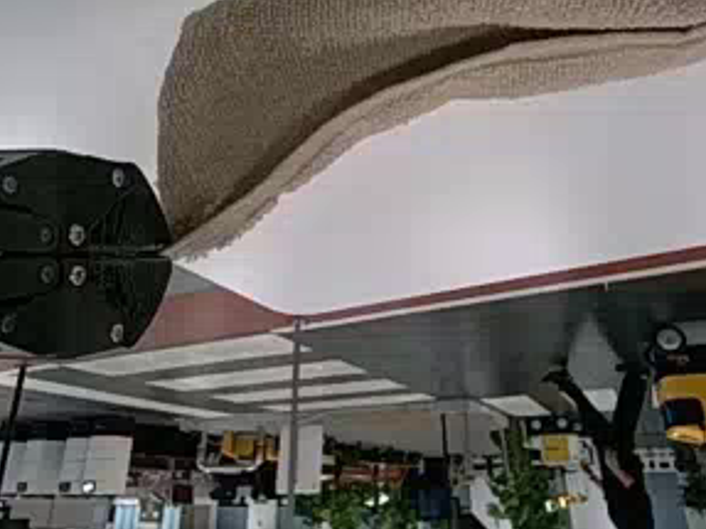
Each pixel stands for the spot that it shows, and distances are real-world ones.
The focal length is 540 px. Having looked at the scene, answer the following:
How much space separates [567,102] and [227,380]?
5192 mm

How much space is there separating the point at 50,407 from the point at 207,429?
2488mm

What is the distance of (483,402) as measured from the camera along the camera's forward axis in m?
6.537

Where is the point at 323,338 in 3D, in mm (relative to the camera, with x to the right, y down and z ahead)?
(-213, 527, 3845)

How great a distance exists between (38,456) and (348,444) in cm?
498.5

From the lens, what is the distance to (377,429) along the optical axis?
8178 millimetres

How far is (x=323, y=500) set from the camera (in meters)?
9.991

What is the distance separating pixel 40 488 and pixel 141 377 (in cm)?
402.6

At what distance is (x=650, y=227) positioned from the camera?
1.366 feet

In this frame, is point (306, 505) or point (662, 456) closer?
point (306, 505)

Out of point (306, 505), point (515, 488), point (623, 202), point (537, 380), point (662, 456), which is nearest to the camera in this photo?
point (623, 202)

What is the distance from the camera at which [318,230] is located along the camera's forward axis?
1.369ft

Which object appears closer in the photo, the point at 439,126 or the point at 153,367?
the point at 439,126

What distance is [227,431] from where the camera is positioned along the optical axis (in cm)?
832.7

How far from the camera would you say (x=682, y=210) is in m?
0.392

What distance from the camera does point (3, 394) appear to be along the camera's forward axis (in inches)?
226.92

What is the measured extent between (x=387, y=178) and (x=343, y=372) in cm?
468.4

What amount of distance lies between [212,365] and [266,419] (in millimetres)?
3167

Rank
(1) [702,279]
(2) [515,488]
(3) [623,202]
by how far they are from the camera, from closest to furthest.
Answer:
(3) [623,202], (1) [702,279], (2) [515,488]

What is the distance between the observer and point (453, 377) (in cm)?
517.0

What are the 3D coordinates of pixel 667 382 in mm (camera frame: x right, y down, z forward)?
(2061, 773, 3507)

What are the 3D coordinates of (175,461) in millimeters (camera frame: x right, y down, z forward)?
(-2799, 3105, 8459)

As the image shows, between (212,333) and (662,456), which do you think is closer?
(212,333)
